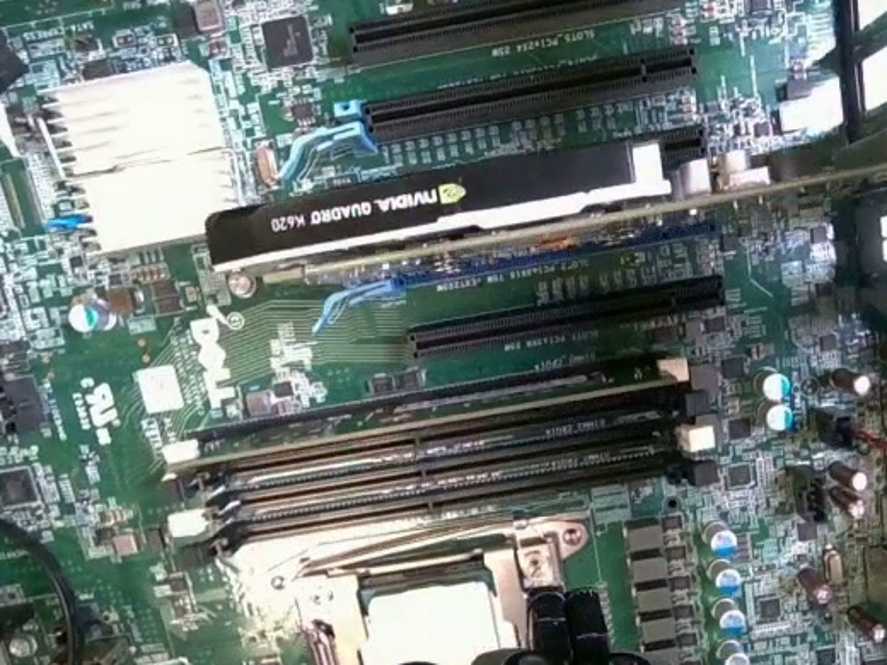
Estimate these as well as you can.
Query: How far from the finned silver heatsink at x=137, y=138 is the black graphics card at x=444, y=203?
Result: Somewhere around 4.3in.
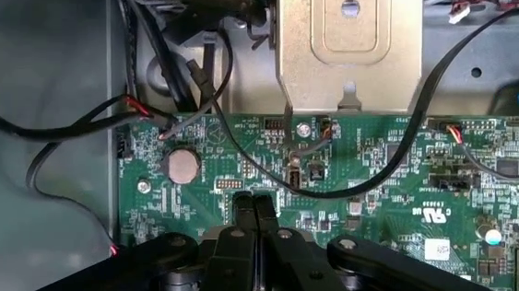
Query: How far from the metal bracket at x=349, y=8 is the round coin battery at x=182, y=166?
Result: Somewhere around 5.1in.
